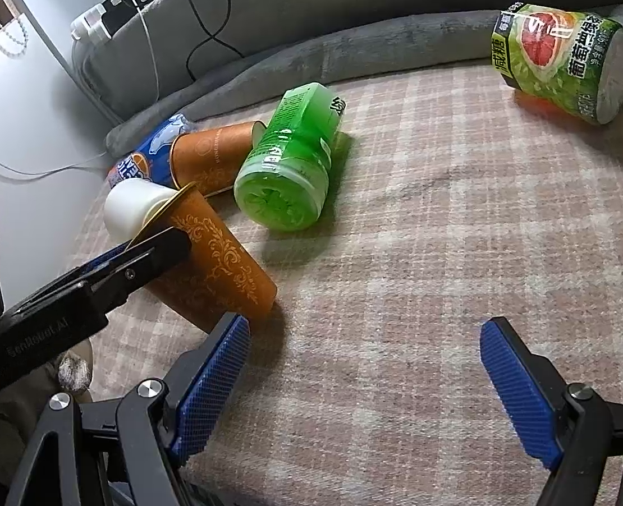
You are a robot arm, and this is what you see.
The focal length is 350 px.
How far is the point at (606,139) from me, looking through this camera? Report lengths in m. 0.176
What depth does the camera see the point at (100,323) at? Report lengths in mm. 116
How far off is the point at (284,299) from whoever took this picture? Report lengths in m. 0.233
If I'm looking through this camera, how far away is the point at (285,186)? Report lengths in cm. 22.3
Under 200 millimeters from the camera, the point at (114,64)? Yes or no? No.
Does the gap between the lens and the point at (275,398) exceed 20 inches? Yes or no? No.
